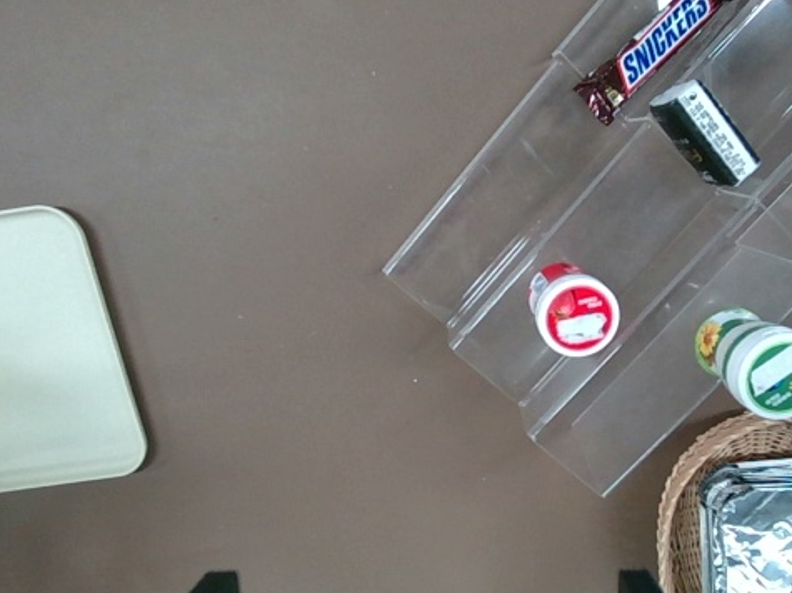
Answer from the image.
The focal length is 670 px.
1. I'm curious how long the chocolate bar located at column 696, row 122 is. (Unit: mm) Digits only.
75
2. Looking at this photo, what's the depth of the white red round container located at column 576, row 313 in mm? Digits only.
392
